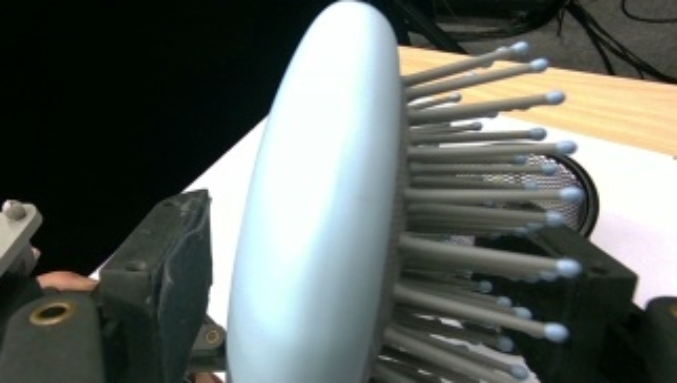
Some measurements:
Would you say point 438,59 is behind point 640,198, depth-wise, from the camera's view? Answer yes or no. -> Yes
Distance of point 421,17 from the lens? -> It's 148.4 centimetres away.
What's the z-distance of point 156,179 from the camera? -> 113.5 centimetres or so.
